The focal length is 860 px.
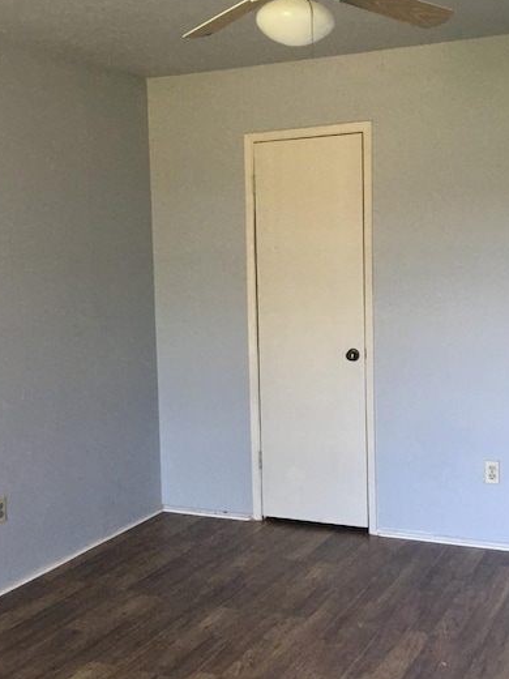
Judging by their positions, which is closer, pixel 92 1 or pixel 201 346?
pixel 92 1

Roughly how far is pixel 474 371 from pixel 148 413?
71.4 inches

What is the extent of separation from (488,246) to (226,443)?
1.78 m

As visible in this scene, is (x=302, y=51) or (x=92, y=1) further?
(x=302, y=51)

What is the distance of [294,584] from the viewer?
383 cm

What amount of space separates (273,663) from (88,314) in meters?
2.00

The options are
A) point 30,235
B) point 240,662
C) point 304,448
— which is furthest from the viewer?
point 304,448

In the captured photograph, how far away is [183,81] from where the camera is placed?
4.69m

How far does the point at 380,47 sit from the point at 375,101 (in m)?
0.26

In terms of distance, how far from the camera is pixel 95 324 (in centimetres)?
438

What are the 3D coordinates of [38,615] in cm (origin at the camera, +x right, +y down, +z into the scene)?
(-89, 114, 355)

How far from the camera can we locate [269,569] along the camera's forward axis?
4.02 m

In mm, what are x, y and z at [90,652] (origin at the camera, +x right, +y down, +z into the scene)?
(-612, 1168, 3216)

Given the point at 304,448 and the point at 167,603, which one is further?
the point at 304,448

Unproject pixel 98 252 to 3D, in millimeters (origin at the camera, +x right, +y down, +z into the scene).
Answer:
(-801, -446, 4396)

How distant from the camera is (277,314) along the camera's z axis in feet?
15.2

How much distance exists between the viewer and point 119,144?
4.54 meters

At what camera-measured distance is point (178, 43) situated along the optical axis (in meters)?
3.96

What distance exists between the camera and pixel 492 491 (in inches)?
166

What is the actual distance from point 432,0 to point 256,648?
2591mm

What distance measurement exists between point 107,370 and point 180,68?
163 centimetres

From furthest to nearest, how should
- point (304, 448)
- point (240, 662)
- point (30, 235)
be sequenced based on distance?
1. point (304, 448)
2. point (30, 235)
3. point (240, 662)

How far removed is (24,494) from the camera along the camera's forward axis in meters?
3.90
